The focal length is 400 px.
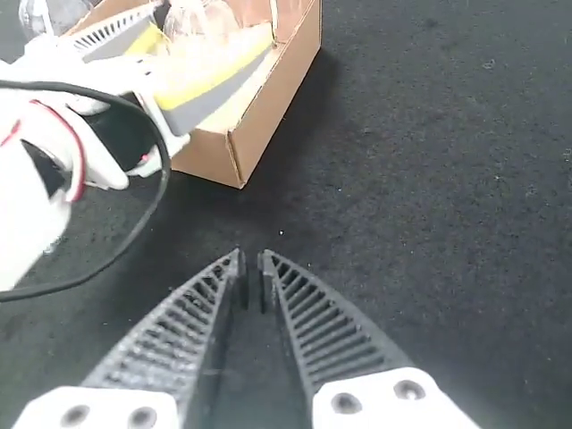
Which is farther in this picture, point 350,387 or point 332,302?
point 332,302

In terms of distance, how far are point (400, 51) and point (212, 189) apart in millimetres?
185

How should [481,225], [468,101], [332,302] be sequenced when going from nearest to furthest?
[332,302] < [481,225] < [468,101]

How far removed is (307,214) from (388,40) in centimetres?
17.4

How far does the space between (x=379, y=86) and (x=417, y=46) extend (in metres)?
0.05

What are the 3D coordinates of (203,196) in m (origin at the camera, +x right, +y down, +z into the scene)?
(-0.049, -0.009, 0.259)

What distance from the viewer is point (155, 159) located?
196 millimetres

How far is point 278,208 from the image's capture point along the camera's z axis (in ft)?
0.82

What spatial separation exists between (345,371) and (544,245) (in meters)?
0.18

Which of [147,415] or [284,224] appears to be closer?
[147,415]

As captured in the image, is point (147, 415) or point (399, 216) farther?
point (399, 216)

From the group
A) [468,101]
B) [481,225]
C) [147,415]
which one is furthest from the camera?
[468,101]

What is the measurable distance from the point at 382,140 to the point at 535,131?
0.312 feet

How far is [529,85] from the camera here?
28.1 centimetres

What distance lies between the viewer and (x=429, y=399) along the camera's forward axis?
0.253 feet

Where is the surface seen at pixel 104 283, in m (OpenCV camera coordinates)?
(-0.101, 0.043, 0.234)

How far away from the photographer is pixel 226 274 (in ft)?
0.39

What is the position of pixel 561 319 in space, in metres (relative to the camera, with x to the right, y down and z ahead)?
(0.136, 0.053, 0.196)

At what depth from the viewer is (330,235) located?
235 mm

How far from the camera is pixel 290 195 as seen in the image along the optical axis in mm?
254

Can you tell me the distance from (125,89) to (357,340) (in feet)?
0.44

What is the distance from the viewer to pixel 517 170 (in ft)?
0.80

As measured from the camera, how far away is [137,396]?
0.246 ft
